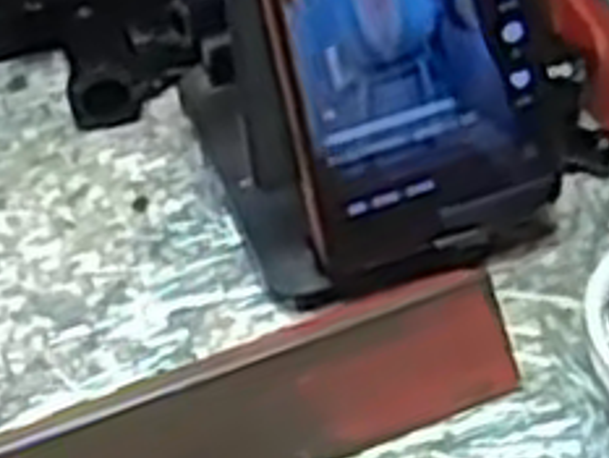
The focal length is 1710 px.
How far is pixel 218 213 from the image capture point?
1.818ft

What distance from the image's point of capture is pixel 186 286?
0.534 meters

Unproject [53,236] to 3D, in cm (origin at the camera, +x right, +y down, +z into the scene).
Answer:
(-8.1, 0.3, 55.1)

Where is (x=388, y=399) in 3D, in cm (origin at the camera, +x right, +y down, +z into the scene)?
(2.4, 4.9, 48.9)

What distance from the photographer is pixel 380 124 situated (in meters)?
0.495

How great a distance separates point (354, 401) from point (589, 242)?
0.101 metres

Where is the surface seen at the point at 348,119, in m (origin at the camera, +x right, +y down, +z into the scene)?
(0.013, -0.031, 0.491)

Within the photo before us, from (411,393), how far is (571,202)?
0.324 ft

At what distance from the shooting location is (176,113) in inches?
23.00

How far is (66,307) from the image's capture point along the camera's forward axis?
1.740 ft

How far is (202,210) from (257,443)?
4.00 inches

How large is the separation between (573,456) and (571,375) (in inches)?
1.11

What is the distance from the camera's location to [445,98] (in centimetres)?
49.8

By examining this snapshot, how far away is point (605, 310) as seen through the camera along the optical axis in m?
0.489

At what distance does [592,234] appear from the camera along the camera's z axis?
539 millimetres

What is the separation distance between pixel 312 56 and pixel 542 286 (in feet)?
0.350

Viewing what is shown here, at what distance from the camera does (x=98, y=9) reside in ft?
1.970

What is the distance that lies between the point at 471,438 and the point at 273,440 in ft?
0.186
